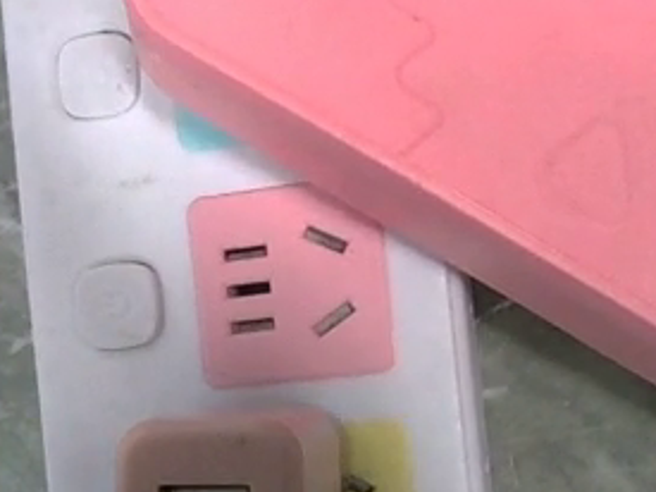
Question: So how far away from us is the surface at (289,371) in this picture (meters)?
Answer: 0.172 m

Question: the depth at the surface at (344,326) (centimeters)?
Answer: 17.3 cm

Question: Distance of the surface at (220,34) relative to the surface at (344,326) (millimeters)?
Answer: 52 mm

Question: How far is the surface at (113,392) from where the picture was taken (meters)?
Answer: 0.180 m

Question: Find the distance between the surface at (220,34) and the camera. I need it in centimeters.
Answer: 14.8 cm

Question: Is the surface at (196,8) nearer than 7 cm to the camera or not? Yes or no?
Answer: no

